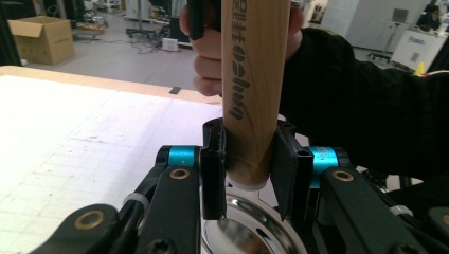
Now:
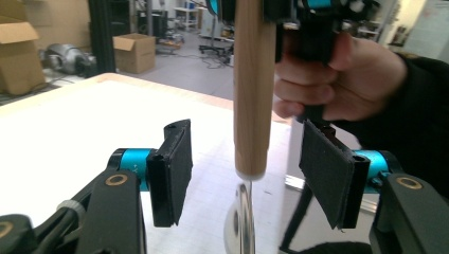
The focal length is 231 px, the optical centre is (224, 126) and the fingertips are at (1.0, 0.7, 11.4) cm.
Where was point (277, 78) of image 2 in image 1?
[197, 56]
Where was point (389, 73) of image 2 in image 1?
[292, 45]
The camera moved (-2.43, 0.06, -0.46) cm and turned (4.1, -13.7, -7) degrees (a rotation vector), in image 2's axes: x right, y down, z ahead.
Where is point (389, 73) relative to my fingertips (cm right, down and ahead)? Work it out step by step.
Same point in image 1: (292, 45)
Lens distortion: small
Corrected for the turn = (292, 45) rotated by (-4.1, 13.7, 7) degrees = (365, 68)
Parallax in x = 365 − 389 = -24 px
Pixels from centre = 365 − 224 = 141 px
Depth = (focal length × move right − pixels from centre × move ahead) / parallax = (231 × (-2.43) − 141 × (-0.46)) / (-24) = (-561.33 − (-64.86)) / (-24) = -496.47 / (-24) = 20.7 cm
Right of the camera ≈ 14.9 cm
Down from the camera ≈ -4.9 cm
From the fingertips = (right, down, depth) − fingertips = (14.9, -4.9, 20.7) − (1.0, 0.7, 11.4) = (13.9, -5.6, 9.3) cm
Between the fingers? no
